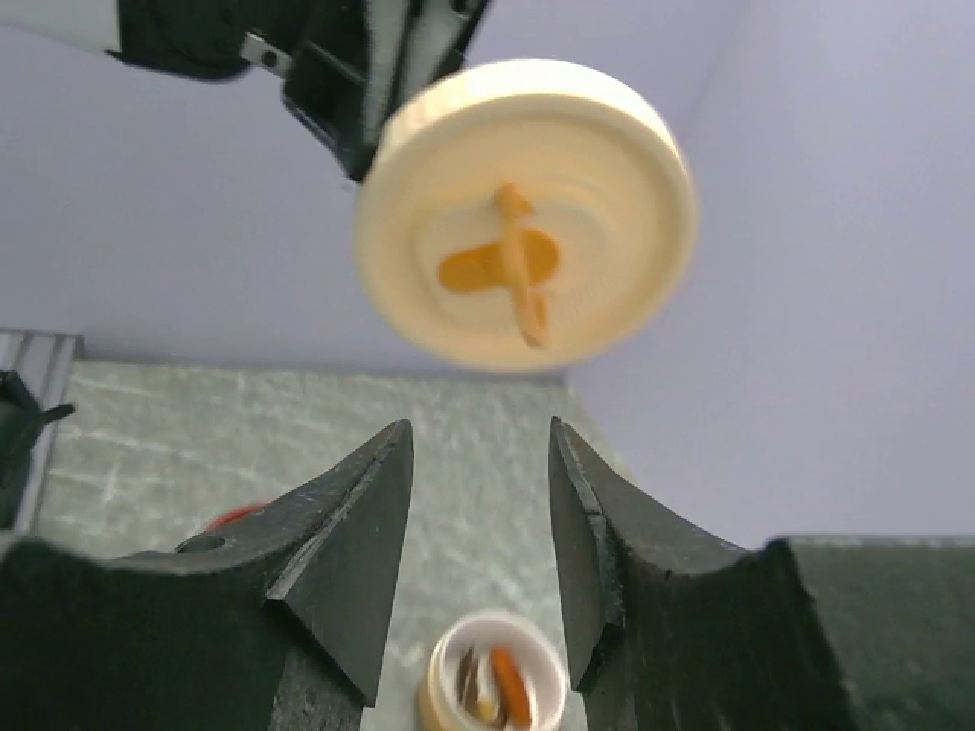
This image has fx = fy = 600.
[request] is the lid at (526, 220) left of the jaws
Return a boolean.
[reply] false
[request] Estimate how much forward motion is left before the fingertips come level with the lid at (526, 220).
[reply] 7.9 centimetres along the approach axis.
